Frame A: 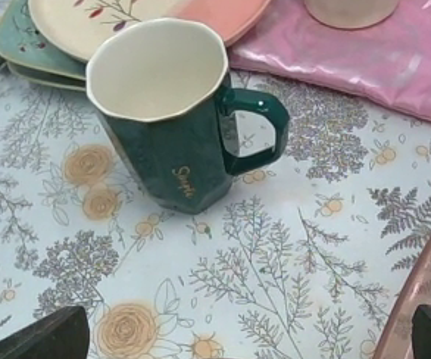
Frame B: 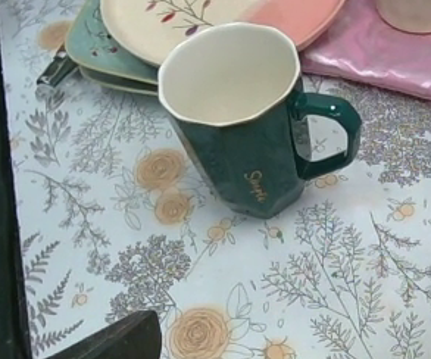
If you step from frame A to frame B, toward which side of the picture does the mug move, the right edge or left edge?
right edge
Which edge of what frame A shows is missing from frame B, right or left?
right
